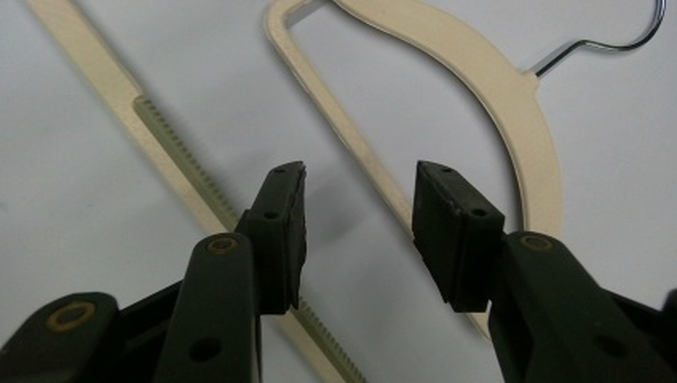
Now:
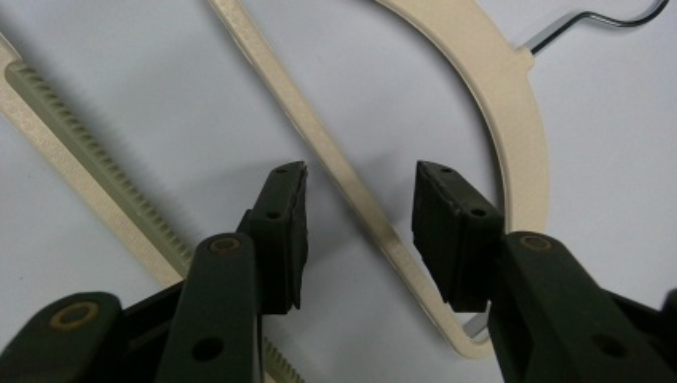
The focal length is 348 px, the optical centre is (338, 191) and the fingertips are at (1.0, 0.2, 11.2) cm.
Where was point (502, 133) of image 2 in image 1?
[514, 142]
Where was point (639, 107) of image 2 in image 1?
[642, 119]
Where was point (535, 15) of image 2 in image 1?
[538, 45]
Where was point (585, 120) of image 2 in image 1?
[591, 131]
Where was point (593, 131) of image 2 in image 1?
[599, 141]
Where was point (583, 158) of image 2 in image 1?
[593, 165]
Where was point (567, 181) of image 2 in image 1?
[579, 186]
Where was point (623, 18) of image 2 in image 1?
[618, 44]
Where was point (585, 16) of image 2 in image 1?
[582, 44]
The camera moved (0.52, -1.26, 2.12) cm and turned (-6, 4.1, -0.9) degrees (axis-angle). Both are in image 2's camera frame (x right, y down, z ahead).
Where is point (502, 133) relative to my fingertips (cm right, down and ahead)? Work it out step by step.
In image 1: (514, 142)
Lens distortion: small
Without the rotation = (514, 142) rotated by (6, -4.1, 0.9) degrees = (488, 109)
Shift in y = 109 − 133 = -24 px
Pixels from centre = 109 − 191 = -82 px
Depth = (focal length × move down − pixels from centre × move ahead) / shift = (348 × (-1.26) − (-82) × 2.12) / (-24) = (-438.48 − (-173.84)) / (-24) = -264.64 / (-24) = 11.0 cm
Right of the camera = (x − centre x) × depth / focal length = (502 − 338) × 11.0 / 348 = 5.2 cm
Down from the camera = (y − centre y) × depth / focal length = (133 − 191) × 11.0 / 348 = -1.8 cm
From the fingertips = (right, down, depth) − fingertips = (5.2, -1.8, 11.0) − (1.0, 0.2, 11.2) = (4.2, -2.0, -0.2) cm
Between the fingers? no
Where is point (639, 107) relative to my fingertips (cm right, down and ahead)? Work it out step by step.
In image 1: (642, 119)
Lens distortion: small
Without the rotation = (642, 119) rotated by (6, -4.1, 0.9) degrees = (609, 90)
Shift in x = 609 − 639 = -30 px
Pixels from centre = 609 − 338 = 271 px
Depth = (focal length × move right − pixels from centre × move ahead) / shift = (348 × 0.52 − 271 × 2.12) / (-30) = (180.96 − 574.52) / (-30) = -393.56 / (-30) = 13.1 cm
Right of the camera ≈ 11.5 cm
Down from the camera ≈ -3.2 cm
From the fingertips = (right, down, depth) − fingertips = (11.5, -3.2, 13.1) − (1.0, 0.2, 11.2) = (10.5, -3.4, 1.9) cm
Between the fingers? no
